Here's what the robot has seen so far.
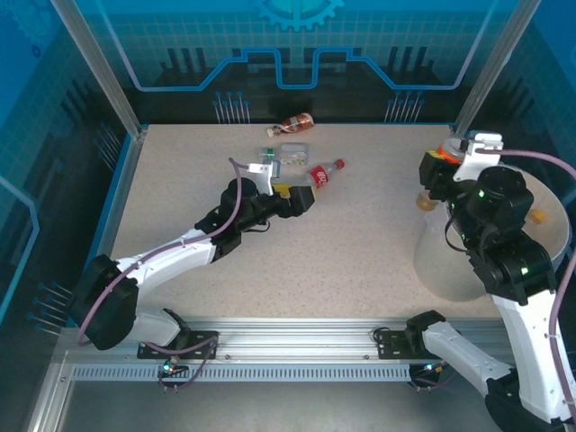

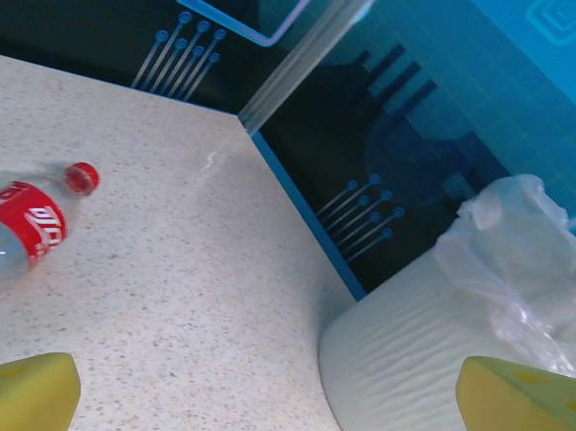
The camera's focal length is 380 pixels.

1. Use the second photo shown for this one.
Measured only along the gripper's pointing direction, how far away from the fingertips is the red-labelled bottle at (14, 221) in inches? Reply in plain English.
Approximately 6.7 inches.
